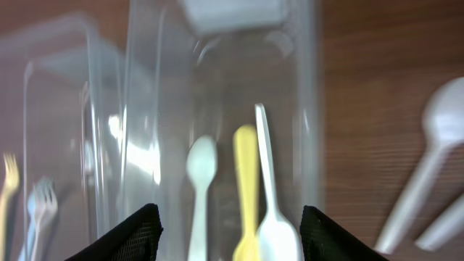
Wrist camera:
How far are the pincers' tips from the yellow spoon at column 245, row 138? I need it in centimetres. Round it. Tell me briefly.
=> That's about 15cm.
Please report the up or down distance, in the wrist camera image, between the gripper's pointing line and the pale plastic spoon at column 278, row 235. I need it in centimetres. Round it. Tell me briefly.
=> Go 11cm down.
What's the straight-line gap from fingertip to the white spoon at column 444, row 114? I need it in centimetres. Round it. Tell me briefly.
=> I'd put it at 22cm.
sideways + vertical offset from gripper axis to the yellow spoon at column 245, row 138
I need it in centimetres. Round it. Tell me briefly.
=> It's 1cm right and 4cm down in the gripper's frame.
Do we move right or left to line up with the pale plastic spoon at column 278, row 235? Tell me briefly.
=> Looks like right.
